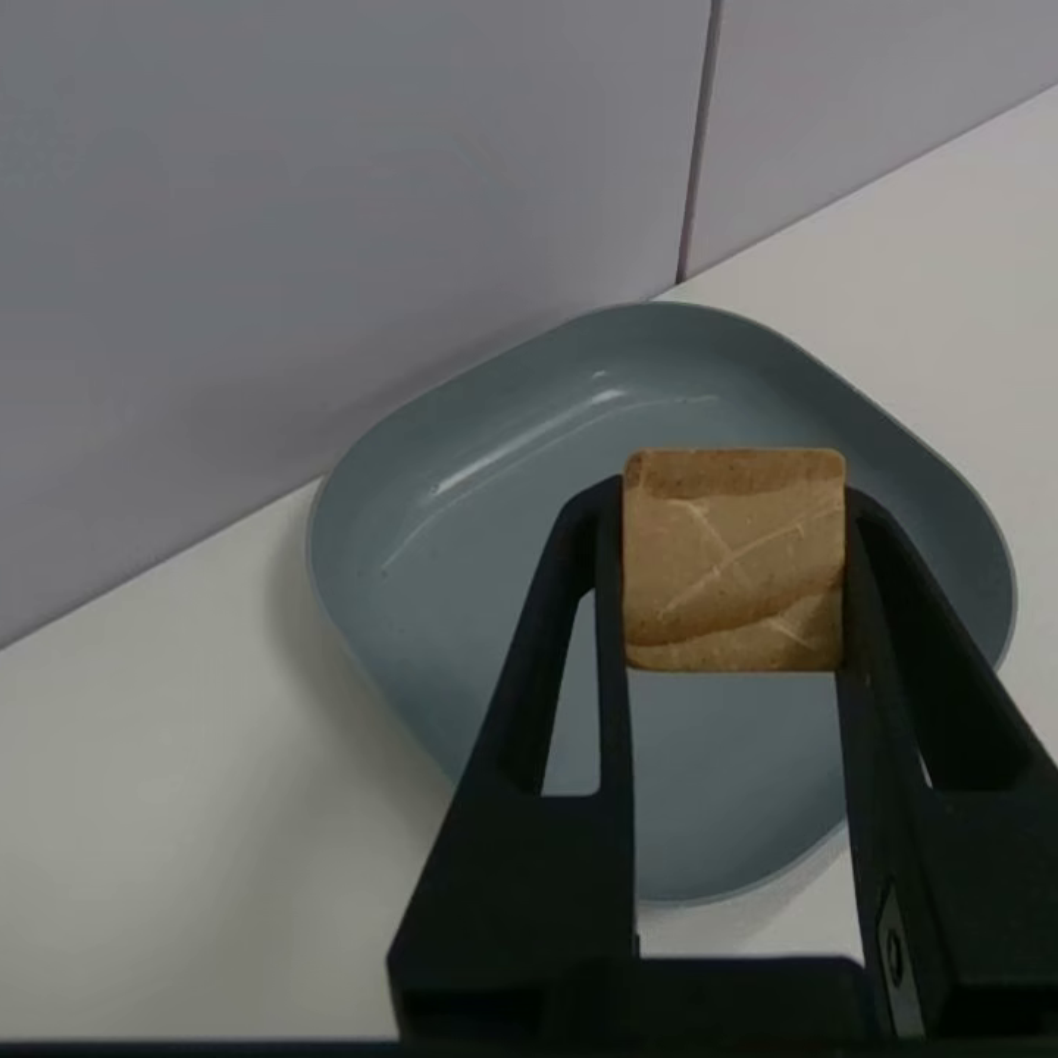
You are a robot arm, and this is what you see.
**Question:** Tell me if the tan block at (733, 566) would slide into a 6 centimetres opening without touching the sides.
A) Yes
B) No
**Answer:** A)

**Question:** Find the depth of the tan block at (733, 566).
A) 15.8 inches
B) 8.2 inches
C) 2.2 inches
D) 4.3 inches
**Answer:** D)

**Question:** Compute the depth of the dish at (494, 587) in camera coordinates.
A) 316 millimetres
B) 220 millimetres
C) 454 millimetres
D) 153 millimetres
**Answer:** B)

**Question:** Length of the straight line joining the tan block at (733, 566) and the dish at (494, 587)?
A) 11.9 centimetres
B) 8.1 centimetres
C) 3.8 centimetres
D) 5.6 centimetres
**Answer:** A)

